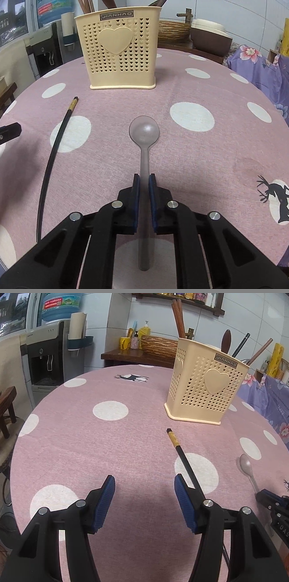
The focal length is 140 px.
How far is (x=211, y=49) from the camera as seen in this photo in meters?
0.514

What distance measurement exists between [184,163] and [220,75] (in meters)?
0.342

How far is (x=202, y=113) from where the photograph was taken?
201 mm

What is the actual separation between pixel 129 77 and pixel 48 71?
999mm

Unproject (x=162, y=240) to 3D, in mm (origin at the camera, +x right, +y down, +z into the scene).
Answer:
(16, 82, 96)

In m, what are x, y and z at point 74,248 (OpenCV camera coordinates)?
(-0.033, 0.049, 0.044)

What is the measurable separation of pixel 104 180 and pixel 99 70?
201mm

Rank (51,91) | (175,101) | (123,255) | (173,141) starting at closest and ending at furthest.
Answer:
(123,255) < (173,141) < (175,101) < (51,91)

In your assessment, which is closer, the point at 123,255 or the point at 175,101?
the point at 123,255

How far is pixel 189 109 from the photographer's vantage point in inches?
8.13

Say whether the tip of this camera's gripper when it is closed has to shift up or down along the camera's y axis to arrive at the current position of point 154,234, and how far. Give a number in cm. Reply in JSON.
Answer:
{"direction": "down", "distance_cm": 4.3}

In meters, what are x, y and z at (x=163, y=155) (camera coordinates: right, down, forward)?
(0.021, 0.012, 0.152)

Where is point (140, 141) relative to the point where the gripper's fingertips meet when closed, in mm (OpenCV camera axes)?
(-5, -39, 33)

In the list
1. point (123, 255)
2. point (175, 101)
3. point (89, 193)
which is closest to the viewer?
point (123, 255)

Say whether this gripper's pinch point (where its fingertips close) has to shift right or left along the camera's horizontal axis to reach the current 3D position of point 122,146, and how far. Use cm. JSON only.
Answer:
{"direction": "left", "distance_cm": 2.7}

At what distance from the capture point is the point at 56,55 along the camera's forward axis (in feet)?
1.997

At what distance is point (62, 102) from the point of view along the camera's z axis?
0.743 feet

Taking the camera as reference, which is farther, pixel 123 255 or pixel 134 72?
pixel 134 72

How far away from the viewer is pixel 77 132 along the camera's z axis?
0.570ft

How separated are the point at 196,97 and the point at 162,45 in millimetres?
592

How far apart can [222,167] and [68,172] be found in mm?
177

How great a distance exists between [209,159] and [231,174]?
1.31 inches

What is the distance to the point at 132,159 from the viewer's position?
14.9 centimetres

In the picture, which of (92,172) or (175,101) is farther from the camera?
(175,101)

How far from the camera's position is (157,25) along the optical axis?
0.495 feet

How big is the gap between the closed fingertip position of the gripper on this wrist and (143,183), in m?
0.003

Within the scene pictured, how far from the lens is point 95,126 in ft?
0.591
